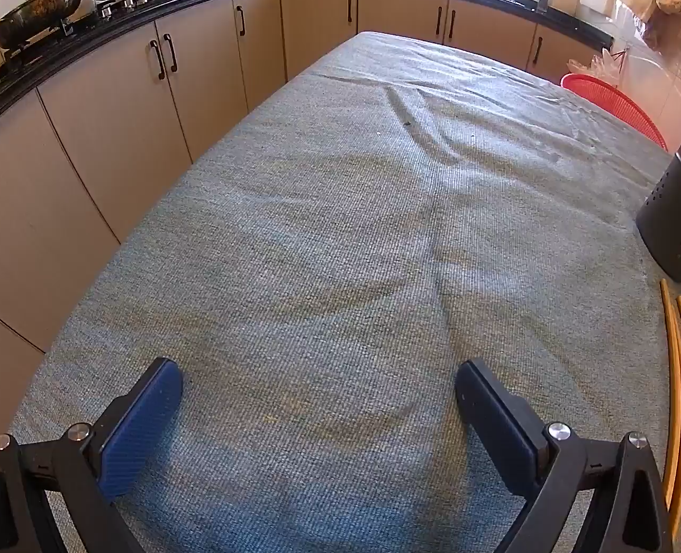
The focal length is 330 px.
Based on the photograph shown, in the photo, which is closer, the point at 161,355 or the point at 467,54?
the point at 161,355

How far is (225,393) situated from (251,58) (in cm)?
134.0

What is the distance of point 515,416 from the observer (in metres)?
0.074

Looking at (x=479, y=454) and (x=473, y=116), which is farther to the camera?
(x=473, y=116)

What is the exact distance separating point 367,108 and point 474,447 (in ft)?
0.742

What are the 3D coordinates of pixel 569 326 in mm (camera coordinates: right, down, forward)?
(110, 24, 126)

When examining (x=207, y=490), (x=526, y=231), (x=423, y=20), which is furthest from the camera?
(x=423, y=20)

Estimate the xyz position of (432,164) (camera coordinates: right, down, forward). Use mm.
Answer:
(56, -68, 184)

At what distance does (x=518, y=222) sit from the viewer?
16.1cm

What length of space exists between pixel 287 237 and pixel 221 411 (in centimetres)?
8.0

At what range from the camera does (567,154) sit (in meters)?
0.217

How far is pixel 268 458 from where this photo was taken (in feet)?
0.303

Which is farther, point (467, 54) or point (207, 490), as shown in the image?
point (467, 54)

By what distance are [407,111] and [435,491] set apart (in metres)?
0.238

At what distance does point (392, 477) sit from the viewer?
0.091 m

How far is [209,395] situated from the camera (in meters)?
0.102

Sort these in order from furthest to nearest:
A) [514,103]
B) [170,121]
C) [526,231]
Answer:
[170,121] → [514,103] → [526,231]

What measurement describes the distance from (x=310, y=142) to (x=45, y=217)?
2.346ft

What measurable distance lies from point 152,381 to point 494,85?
0.393 m

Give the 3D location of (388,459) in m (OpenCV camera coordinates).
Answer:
(0.017, 0.061, 0.095)

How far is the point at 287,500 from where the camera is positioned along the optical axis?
8.5 centimetres

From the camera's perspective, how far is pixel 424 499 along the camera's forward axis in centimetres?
8.7

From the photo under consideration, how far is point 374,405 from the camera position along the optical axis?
0.106 metres
